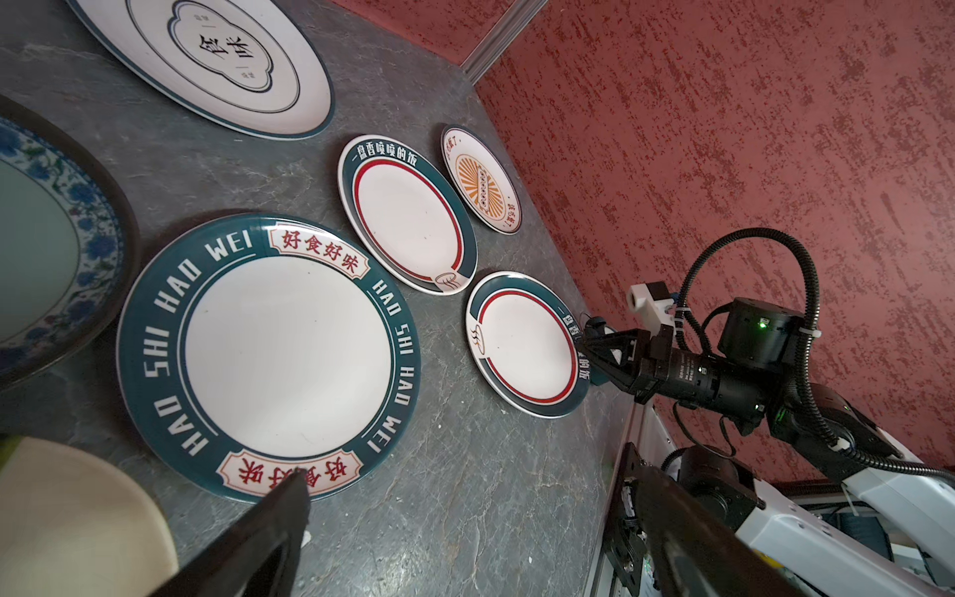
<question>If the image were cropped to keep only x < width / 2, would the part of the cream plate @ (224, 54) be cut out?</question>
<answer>no</answer>
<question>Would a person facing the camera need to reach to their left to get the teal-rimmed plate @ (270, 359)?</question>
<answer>no</answer>
